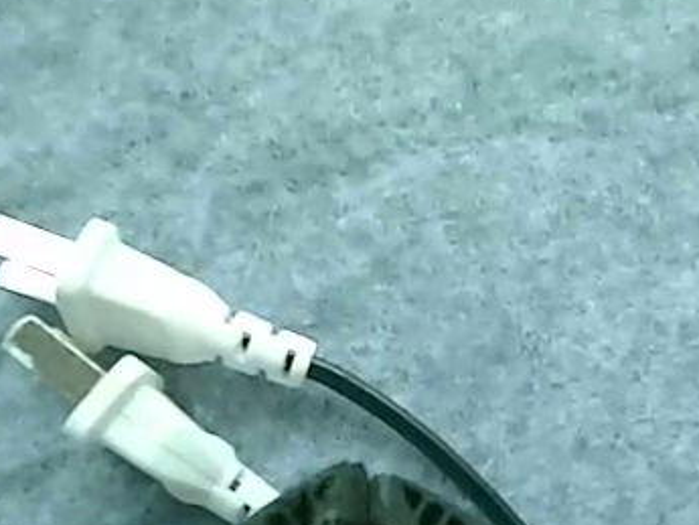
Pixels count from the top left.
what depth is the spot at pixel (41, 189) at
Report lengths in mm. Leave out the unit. 165
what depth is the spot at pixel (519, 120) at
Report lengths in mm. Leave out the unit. 165
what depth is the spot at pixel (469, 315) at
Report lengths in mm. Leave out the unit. 152
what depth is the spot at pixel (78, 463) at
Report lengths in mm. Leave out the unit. 147
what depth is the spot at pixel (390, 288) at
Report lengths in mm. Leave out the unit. 155
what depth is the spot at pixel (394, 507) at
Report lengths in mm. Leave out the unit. 114
